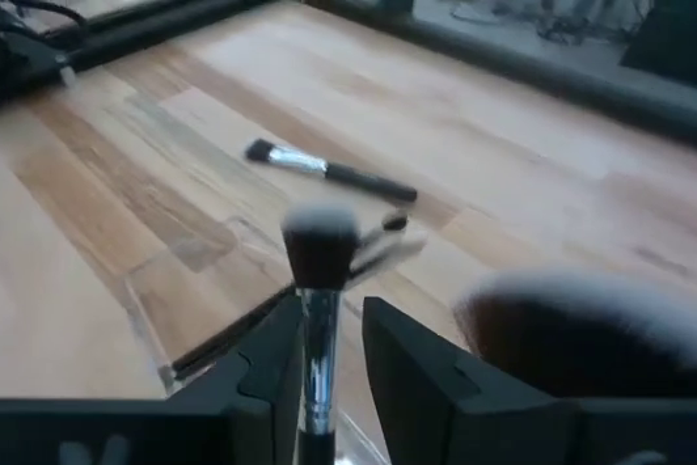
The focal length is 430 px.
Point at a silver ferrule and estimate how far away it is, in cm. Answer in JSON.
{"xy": [321, 300], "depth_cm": 12.3}
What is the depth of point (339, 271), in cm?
12.2
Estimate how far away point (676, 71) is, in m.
2.099
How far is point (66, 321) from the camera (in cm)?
22.8
